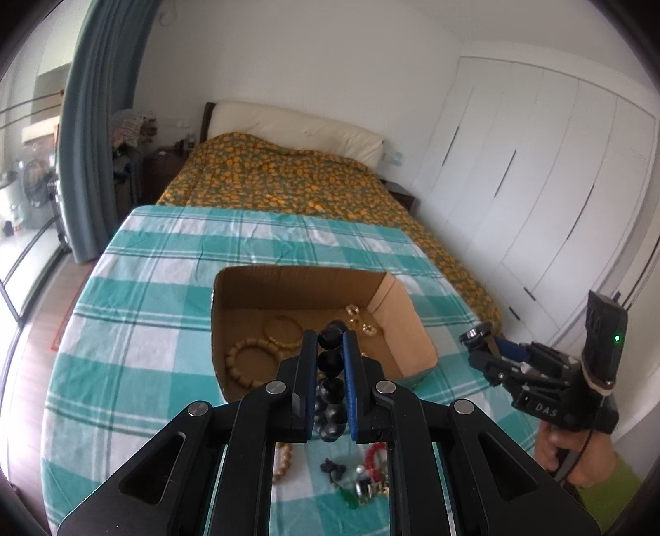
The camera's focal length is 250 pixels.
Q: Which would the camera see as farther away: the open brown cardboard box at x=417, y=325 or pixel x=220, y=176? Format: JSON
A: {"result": "pixel x=220, y=176"}
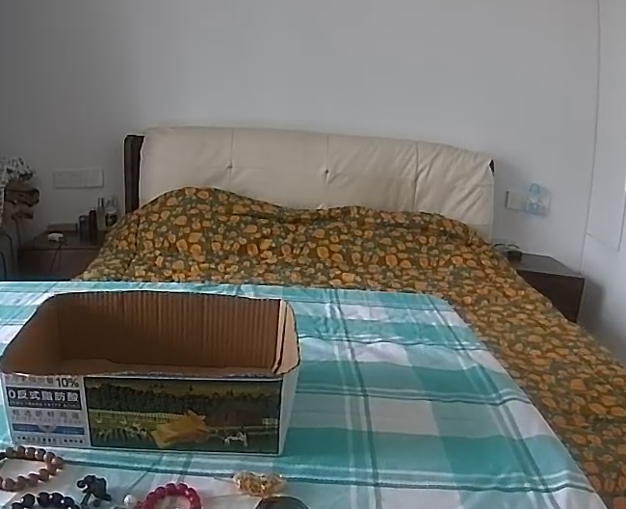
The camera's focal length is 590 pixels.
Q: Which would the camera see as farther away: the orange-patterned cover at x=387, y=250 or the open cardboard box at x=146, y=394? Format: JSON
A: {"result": "orange-patterned cover"}
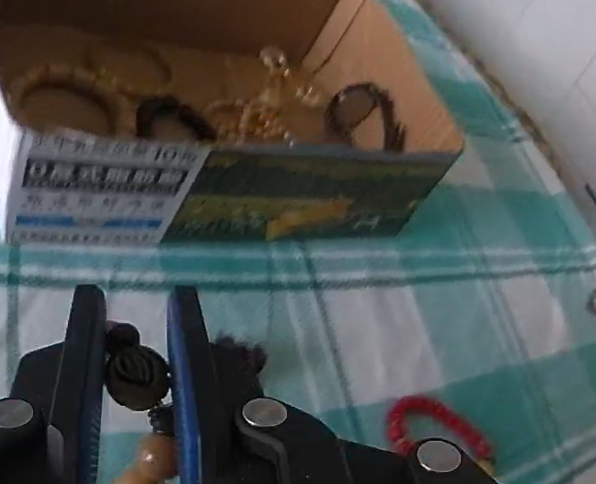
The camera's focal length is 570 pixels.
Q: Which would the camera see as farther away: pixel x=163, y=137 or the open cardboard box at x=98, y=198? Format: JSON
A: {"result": "pixel x=163, y=137"}
